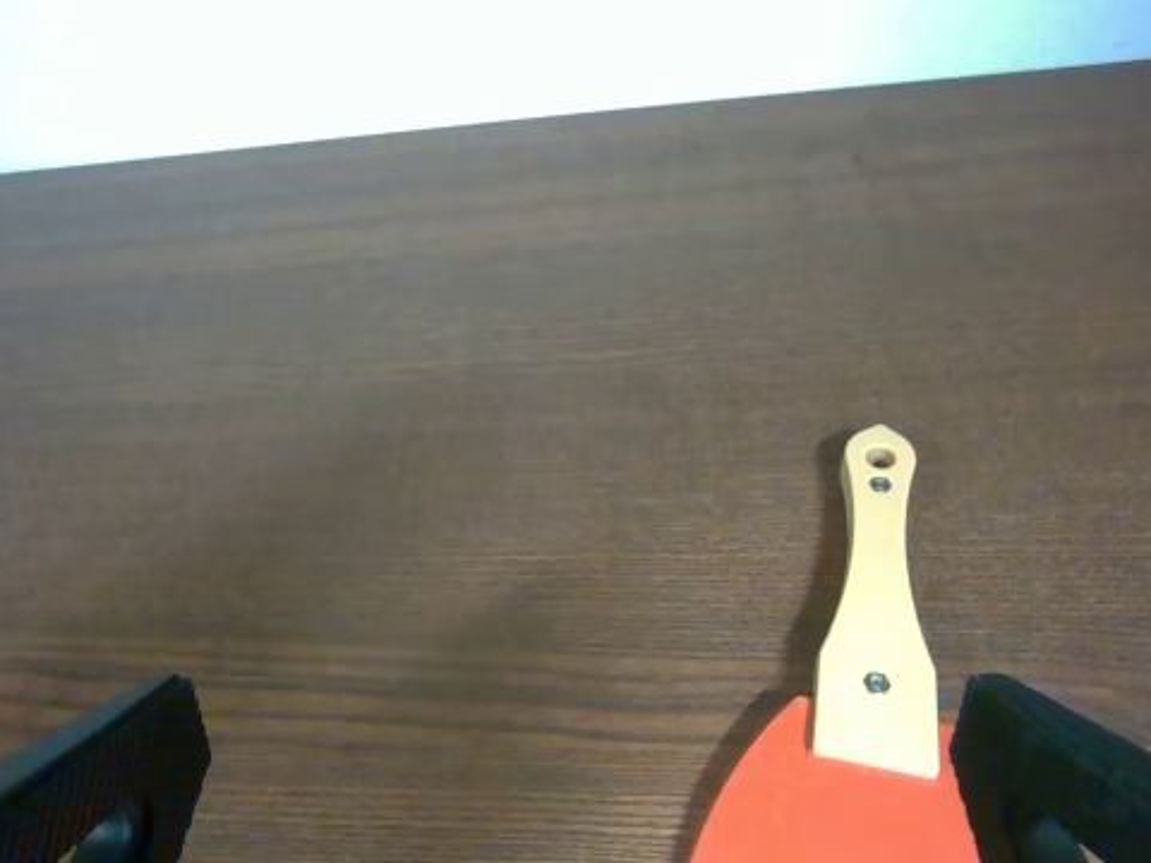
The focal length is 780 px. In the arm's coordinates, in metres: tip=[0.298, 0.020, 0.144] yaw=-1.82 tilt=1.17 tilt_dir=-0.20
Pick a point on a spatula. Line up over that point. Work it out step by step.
Spatula: pixel (878, 598)
Spot straight below the gripper: below the image
Error right in the image ~ 0.085 m
Error up in the image ~ 0.092 m
Image right, in the arm's axes = (cos(yaw), sin(yaw)) = (cos(-1.82), sin(-1.82)) = (-0.247, -0.969)
Image up, in the arm's axes = (-sin(yaw), cos(yaw)) = (0.969, -0.247)
Move = error right * image right + error up * image up = 0.085 * (-0.247, -0.969) + 0.092 * (0.969, -0.247) = (0.068, -0.105) m
Target = tip + move = (0.298, 0.020) + (0.068, -0.105) = (0.366, -0.085) m
Length of the move = sqrt(0.068**2 + (-0.105)**2) = 0.125 m
Lined up before moving (within 0.02 m)? 0.125 >= 0.02, so no
